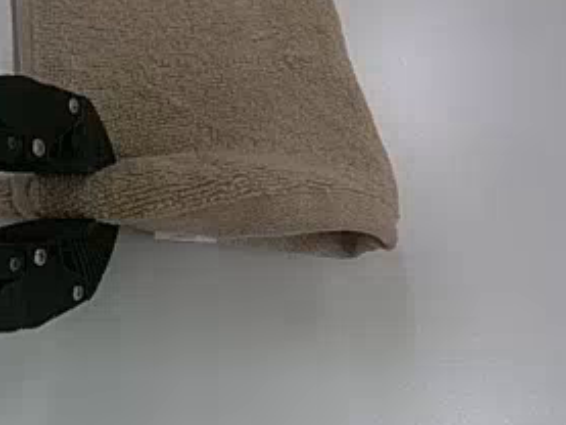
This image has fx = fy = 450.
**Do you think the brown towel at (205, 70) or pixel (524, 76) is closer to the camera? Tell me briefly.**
The brown towel at (205, 70), it seems.

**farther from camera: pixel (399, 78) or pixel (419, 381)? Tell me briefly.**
Pixel (399, 78) is further away.

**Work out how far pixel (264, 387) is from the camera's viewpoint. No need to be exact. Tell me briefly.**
Somewhere near 7 in.

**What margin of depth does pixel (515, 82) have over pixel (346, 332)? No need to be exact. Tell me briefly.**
Estimated 4 in.

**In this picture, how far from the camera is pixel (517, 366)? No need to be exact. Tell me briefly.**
9 in from the camera.

